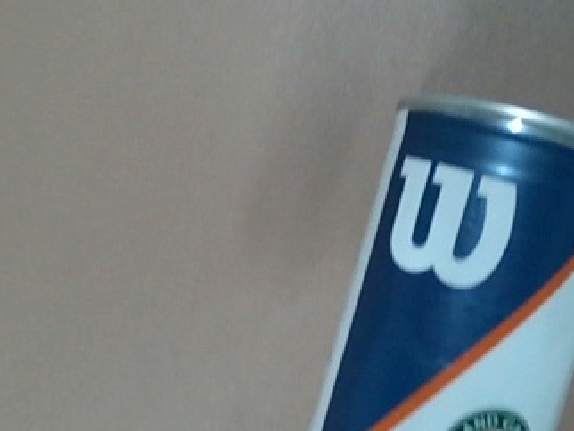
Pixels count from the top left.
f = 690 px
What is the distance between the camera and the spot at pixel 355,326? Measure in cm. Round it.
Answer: Approx. 20 cm.
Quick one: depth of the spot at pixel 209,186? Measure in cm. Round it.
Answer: Approx. 26 cm.
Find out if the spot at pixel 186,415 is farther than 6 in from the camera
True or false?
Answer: True.
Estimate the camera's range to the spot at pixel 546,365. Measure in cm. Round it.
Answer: Approx. 18 cm.
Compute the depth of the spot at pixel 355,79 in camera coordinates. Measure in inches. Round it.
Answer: Approx. 10 in.
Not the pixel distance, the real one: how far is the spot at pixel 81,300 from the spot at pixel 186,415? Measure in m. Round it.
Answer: Approx. 0.06 m.
